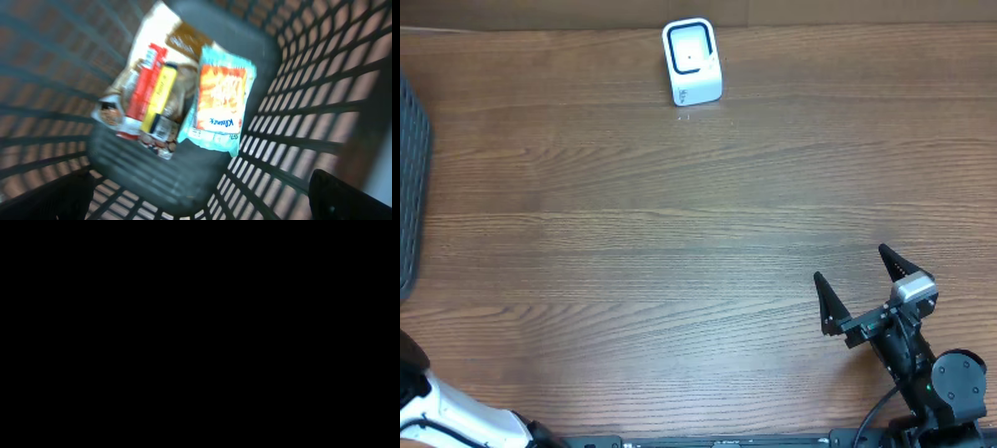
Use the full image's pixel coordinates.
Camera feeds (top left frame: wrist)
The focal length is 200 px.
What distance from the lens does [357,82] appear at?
161mm

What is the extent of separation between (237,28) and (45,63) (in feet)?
0.98

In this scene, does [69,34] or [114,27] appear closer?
[69,34]

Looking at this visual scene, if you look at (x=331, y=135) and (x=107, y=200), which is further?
(x=107, y=200)

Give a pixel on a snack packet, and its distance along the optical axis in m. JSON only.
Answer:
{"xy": [221, 101], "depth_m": 0.223}

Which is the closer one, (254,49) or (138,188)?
(138,188)

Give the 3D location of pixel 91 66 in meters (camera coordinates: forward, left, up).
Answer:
(0.263, 0.140, 0.058)

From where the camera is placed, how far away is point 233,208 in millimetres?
238

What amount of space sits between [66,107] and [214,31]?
0.886 ft

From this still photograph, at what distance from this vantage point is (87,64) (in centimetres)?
25.2

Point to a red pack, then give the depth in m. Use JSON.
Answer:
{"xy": [144, 82], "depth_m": 0.316}

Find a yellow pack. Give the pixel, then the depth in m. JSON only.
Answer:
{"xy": [161, 92], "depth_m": 0.315}

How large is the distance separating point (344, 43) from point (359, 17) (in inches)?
0.98

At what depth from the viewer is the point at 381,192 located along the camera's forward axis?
0.11 m

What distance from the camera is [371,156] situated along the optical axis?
0.395 feet

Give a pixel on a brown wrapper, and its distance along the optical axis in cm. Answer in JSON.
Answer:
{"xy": [184, 43], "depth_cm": 32.4}

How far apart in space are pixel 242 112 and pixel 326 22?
0.520 ft

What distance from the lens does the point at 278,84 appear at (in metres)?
0.32

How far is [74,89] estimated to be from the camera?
0.832 ft

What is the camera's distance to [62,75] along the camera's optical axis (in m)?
0.23

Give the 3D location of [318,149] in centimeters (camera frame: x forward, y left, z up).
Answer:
(16.3, -10.0, -3.3)
